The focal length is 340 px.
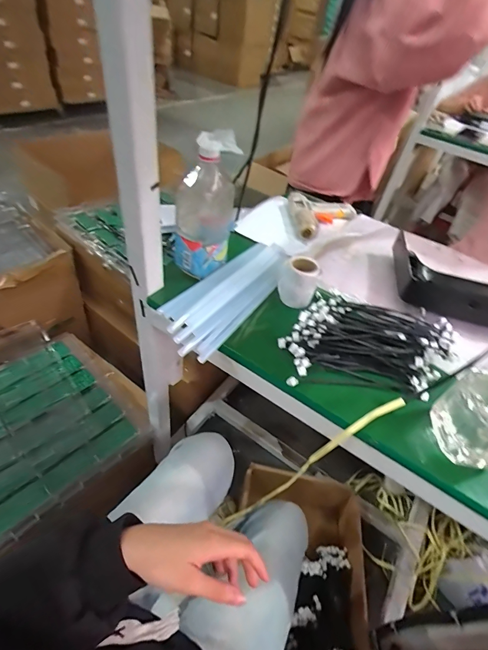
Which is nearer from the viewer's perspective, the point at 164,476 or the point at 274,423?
the point at 164,476

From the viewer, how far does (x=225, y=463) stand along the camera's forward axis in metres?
0.592

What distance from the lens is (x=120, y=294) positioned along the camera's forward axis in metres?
1.194

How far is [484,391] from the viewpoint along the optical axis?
1.455 ft

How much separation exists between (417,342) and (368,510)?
2.344 ft

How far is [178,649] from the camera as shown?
16.43 inches

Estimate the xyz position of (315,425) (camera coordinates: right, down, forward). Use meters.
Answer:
(0.109, 0.153, 0.517)

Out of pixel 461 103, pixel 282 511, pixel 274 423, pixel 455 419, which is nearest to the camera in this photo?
pixel 455 419

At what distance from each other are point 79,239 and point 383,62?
97.8 centimetres

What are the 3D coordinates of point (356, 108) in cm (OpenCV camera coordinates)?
(31.6, -60.7, 95.6)

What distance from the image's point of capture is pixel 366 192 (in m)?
1.068

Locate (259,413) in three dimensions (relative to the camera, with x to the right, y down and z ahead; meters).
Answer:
(0.063, 0.359, 1.380)

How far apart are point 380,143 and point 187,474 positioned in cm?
96.9

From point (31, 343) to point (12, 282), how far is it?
0.190m

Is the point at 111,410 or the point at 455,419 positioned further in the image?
the point at 111,410

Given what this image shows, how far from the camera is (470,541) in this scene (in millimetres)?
1019

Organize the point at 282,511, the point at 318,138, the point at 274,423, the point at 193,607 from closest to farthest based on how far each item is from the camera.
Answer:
the point at 193,607
the point at 282,511
the point at 318,138
the point at 274,423

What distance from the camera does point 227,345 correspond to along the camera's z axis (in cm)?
52.8

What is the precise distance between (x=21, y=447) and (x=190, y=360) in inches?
18.74

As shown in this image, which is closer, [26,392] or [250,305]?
[250,305]

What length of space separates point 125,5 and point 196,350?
38.3 cm

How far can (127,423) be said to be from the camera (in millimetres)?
911

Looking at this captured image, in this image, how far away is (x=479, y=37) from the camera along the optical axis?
68.1cm
